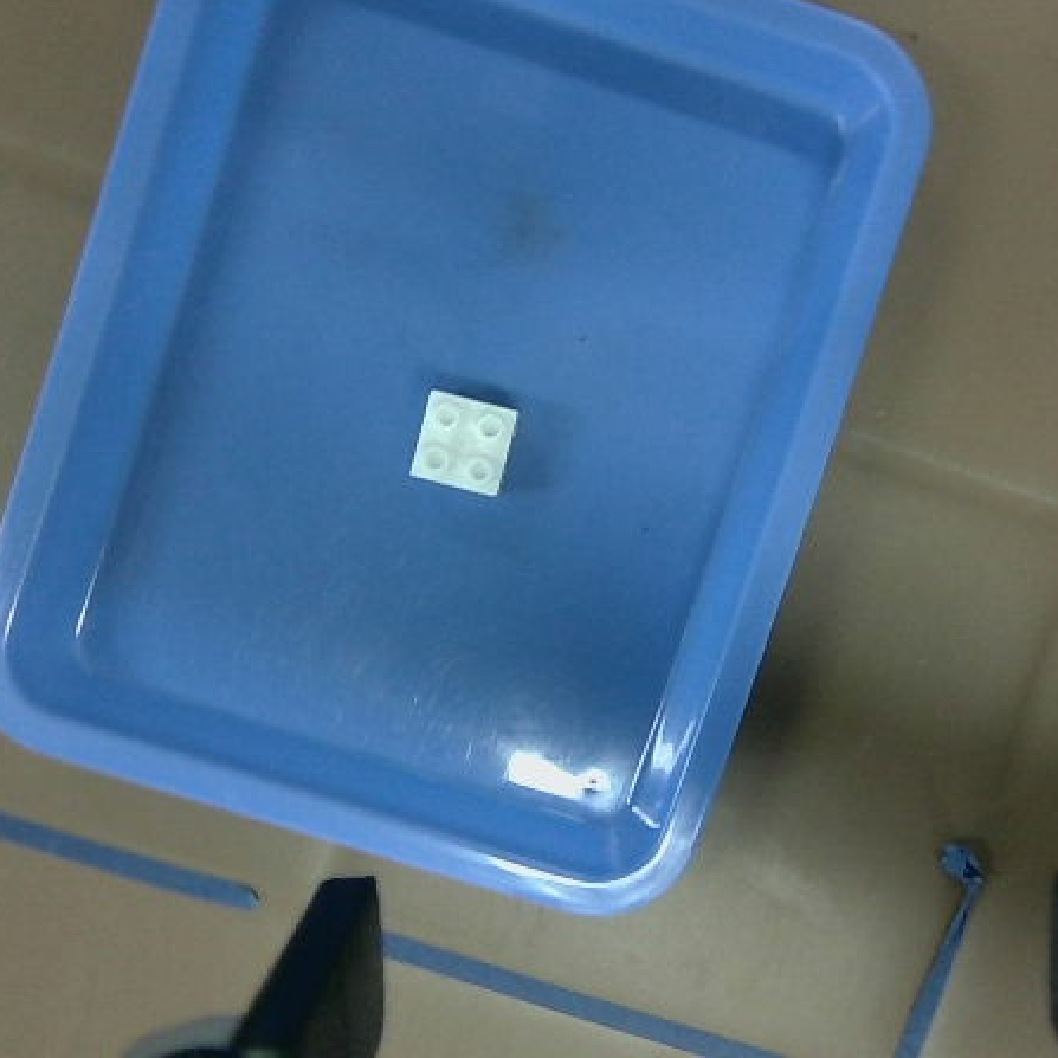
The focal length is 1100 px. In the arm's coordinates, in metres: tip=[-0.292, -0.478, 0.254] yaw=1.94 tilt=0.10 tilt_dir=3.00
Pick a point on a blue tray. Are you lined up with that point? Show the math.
Blue tray: pixel (578, 181)
Going straight down, the gripper lands at: (642, 626)
Error right in the image ≈ -0.020 m
Error up in the image ≈ 0.168 m
Image right, in the arm's axes = (cos(yaw), sin(yaw)) = (cos(1.94), sin(1.94)) = (-0.361, 0.933)
Image up, in the arm's axes = (-sin(yaw), cos(yaw)) = (-0.933, -0.361)
Move = error right × image right + error up × image up = -0.020 × (-0.361, 0.933) + 0.168 × (-0.933, -0.361) = (-0.150, -0.079) m
Target = tip + move = (-0.292, -0.478) + (-0.150, -0.079) = (-0.442, -0.557) m
Distance to move = √((-0.150)² + (-0.079)²) = 0.170 m
Lined up (within 0.02 m)? 0.170 ≥ 0.02, so no
